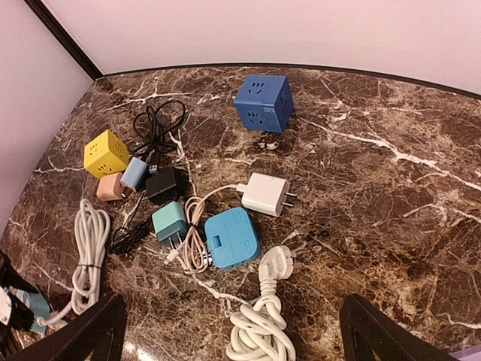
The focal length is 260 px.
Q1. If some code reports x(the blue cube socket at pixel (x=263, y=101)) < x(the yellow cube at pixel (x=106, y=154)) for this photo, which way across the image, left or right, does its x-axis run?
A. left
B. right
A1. A

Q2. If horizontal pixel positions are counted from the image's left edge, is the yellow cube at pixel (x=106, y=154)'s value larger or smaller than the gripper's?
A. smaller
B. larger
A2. A

